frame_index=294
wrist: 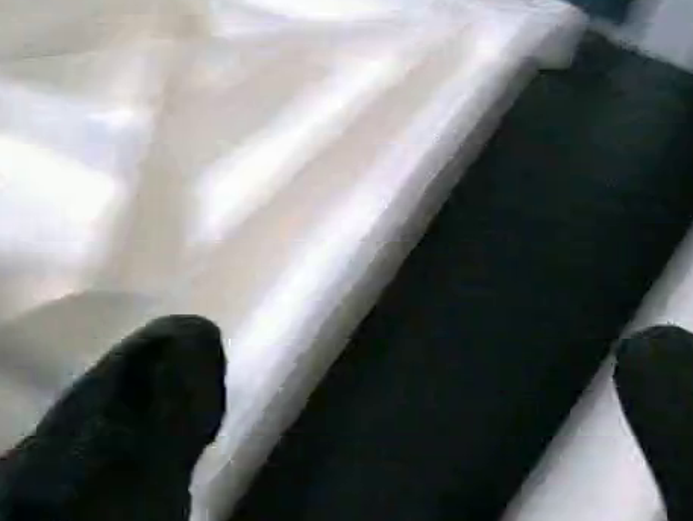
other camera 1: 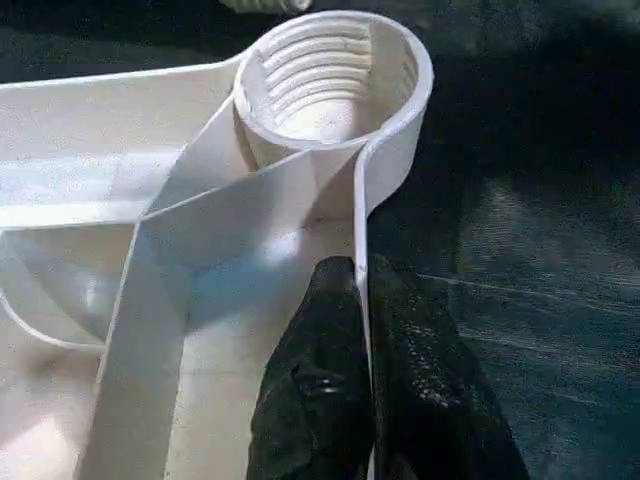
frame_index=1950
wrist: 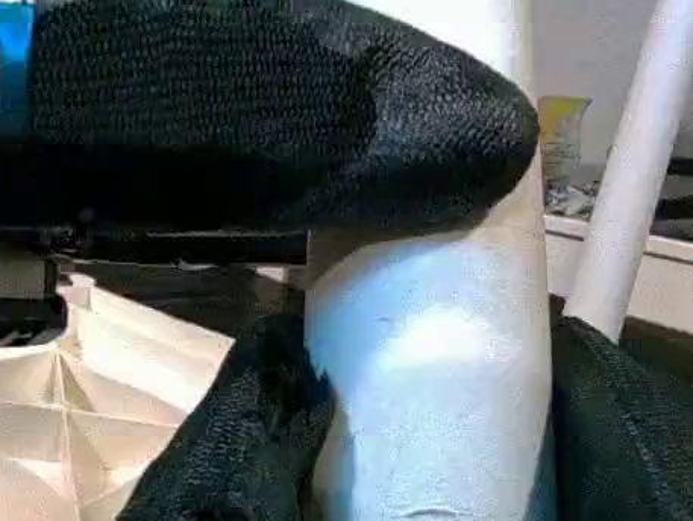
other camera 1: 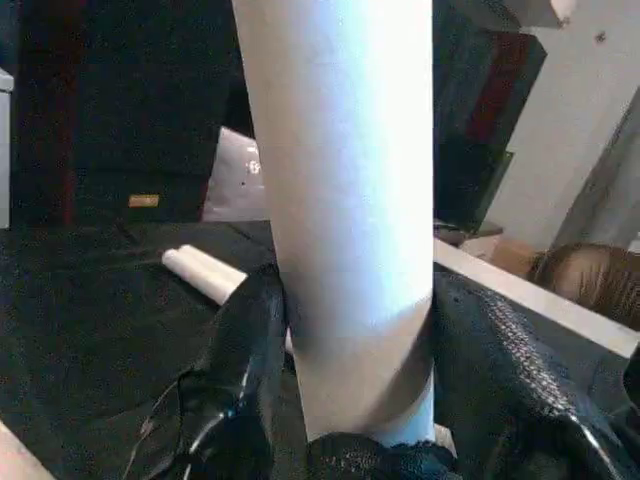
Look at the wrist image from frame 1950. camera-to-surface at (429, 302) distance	9 cm
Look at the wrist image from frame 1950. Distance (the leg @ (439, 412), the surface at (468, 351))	1 cm
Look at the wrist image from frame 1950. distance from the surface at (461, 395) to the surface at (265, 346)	3 cm
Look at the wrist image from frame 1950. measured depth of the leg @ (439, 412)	9 cm
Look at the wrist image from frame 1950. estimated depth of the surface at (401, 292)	9 cm
